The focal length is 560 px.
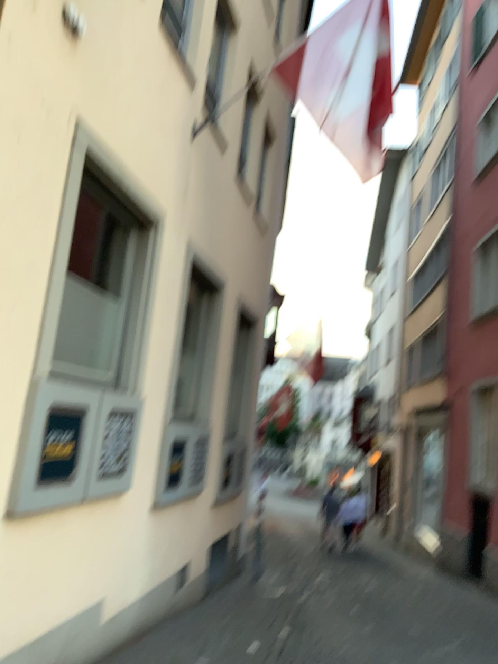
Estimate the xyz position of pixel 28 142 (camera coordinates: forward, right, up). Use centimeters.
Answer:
(277, -110, 91)

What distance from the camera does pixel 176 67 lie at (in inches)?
185

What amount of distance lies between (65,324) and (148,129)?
168cm

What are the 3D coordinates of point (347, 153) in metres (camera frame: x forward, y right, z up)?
(4.79, 0.86, 1.48)

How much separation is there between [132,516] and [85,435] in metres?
1.24

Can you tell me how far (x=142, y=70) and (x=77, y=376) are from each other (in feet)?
7.44

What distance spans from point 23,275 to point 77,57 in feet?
4.37

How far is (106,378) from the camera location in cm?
377

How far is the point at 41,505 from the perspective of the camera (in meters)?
3.05

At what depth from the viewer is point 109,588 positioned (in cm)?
406

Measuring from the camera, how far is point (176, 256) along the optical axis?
477 centimetres

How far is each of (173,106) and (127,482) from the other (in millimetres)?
3076

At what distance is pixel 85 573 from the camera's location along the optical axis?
145 inches

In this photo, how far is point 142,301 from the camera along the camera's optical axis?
4.35 meters

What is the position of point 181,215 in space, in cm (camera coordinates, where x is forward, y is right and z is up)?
(489, -59, 96)

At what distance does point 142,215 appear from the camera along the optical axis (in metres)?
4.30

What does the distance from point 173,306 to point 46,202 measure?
1946 millimetres

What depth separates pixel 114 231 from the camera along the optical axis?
169 inches
